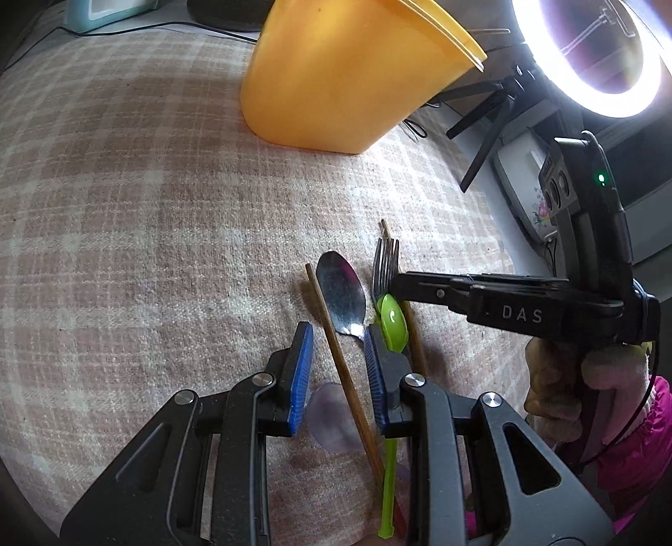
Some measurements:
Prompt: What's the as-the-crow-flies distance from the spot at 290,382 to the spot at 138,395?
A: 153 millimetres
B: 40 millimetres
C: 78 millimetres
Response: C

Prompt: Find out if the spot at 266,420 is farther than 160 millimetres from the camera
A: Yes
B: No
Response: B

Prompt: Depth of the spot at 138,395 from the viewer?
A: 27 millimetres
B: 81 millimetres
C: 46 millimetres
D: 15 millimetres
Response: B

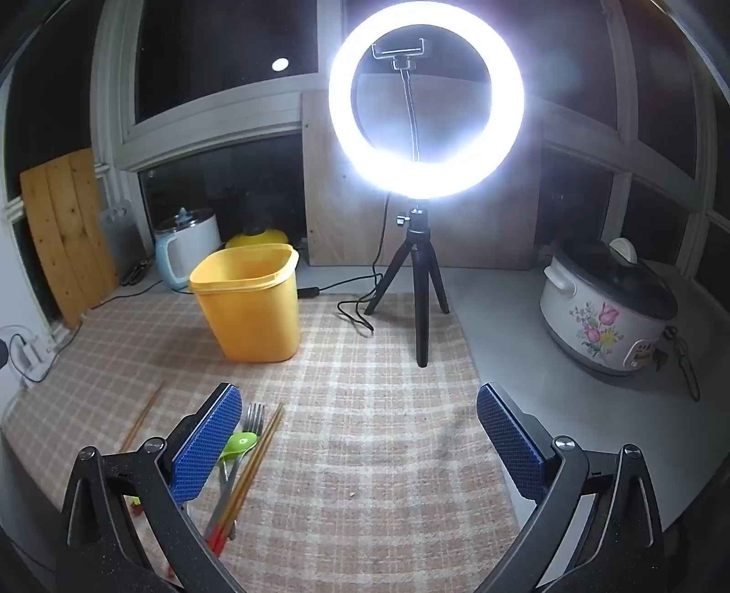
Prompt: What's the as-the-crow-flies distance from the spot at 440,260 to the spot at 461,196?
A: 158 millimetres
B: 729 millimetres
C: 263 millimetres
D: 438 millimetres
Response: A

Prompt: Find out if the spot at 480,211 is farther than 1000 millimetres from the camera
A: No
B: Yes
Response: A

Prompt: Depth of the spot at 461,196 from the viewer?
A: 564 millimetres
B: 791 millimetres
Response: A

